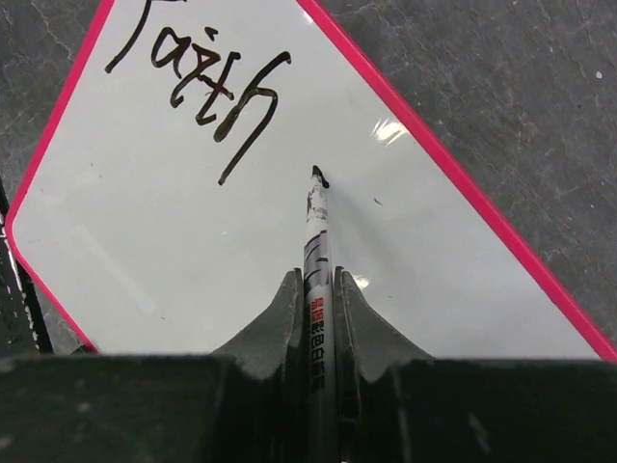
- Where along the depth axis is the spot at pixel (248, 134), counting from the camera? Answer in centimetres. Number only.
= 19.3
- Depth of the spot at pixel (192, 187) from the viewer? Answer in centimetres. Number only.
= 21.9
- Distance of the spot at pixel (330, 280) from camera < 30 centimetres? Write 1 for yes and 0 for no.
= 1
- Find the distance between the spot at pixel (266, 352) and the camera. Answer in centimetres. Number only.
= 7.8
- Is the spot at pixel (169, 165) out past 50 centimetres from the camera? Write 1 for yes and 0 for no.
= 0
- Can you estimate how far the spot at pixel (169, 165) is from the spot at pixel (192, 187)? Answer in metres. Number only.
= 0.018
